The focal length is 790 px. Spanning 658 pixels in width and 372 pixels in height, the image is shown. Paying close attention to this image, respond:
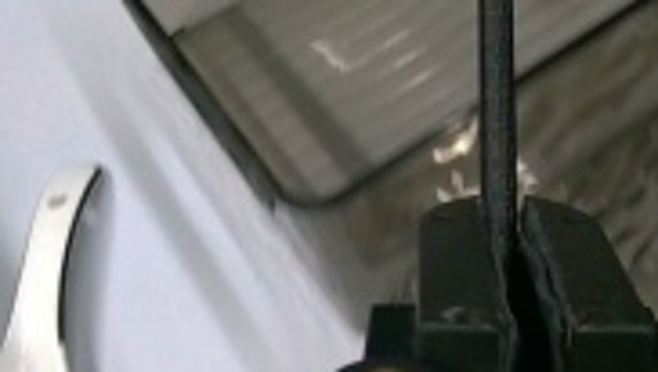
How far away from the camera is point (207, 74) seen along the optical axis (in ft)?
0.96

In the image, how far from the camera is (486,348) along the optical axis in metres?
0.07

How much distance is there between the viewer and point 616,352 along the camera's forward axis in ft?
0.23

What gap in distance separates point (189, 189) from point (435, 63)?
93 mm

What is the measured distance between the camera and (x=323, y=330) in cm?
22.7

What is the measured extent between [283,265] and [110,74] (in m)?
0.11

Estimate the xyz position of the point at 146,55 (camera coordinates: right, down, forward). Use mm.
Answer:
(-67, -48, 305)

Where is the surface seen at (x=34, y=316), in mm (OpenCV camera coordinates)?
(-84, 38, 238)

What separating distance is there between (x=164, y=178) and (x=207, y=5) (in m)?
0.07

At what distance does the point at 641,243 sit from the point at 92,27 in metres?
0.22

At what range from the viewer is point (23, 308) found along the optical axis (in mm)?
240

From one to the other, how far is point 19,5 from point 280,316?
18.8 cm

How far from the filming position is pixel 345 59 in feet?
0.92

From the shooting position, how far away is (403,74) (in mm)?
270

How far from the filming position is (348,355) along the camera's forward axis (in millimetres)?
220

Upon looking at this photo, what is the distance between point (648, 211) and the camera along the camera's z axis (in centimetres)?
19.6

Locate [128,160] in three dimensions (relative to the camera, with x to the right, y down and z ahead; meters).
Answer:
(-0.067, -0.008, 0.279)

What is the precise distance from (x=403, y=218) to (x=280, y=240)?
83 mm
